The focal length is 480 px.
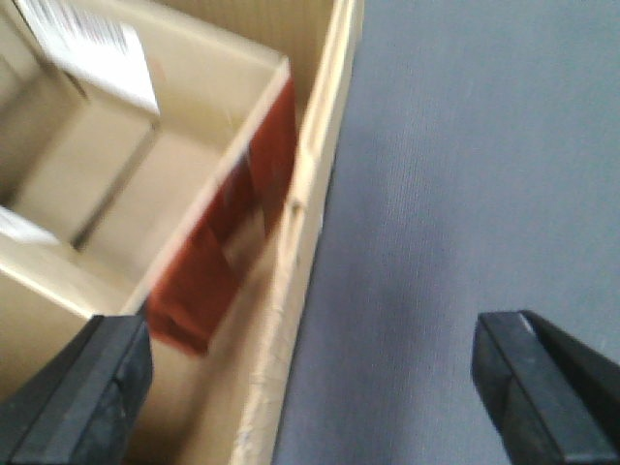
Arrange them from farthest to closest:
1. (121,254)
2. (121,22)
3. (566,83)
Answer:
(566,83) > (121,254) > (121,22)

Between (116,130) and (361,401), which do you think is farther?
(116,130)

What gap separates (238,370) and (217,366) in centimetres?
4.0

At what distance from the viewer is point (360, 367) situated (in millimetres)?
348

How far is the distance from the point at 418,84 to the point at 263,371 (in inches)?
13.96

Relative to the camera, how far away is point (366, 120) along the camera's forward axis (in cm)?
43.1

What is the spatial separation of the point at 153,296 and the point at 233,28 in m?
0.212

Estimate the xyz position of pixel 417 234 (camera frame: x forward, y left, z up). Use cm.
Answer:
(38.8, -8.6, -1.5)

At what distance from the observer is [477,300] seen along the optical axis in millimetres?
366

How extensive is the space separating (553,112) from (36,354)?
436 mm

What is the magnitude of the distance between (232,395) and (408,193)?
211mm

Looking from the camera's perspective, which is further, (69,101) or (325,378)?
(69,101)

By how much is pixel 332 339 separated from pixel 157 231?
0.526 ft

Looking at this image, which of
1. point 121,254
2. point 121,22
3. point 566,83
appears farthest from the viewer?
point 566,83

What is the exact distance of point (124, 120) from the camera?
1.367ft

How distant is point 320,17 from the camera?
1.020 ft

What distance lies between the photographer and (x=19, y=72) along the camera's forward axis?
37.5 centimetres

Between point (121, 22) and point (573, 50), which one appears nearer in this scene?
point (121, 22)

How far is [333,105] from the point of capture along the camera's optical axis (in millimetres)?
223

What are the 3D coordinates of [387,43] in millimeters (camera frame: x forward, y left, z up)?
(466, -75, 169)

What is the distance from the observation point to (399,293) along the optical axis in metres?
0.369

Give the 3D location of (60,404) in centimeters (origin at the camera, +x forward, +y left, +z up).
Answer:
(7.5, 3.9, -2.9)

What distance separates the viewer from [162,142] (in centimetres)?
40.7
